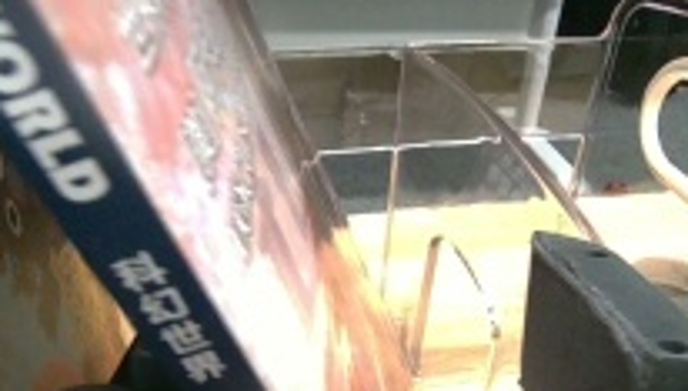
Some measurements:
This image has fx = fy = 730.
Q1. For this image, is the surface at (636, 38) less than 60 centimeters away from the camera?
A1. Yes

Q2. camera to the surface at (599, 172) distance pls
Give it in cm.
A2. Around 28.0 centimeters.

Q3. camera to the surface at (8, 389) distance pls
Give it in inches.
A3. Somewhere near 5.9 inches.

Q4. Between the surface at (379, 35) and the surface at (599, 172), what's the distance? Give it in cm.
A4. I'd say 158.1 centimeters.

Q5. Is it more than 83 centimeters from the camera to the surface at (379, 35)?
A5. Yes

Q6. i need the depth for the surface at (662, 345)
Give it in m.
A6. Its depth is about 0.076 meters.

